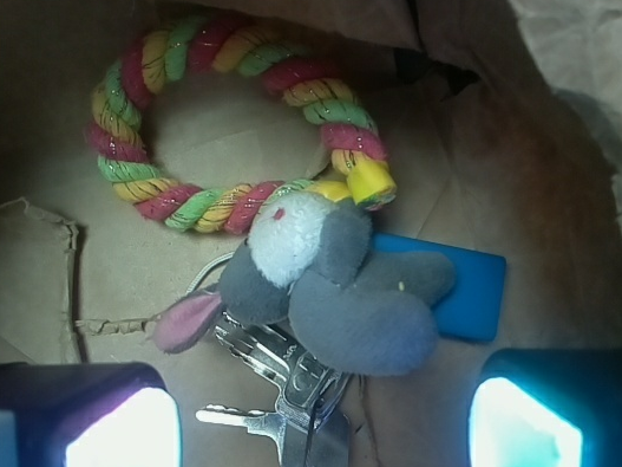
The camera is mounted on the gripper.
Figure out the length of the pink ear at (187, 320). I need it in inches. Estimated 0.9 inches.
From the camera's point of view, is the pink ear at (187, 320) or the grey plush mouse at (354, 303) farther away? The pink ear is more distant.
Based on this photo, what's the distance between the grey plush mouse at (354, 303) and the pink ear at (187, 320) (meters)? approx 0.052 meters
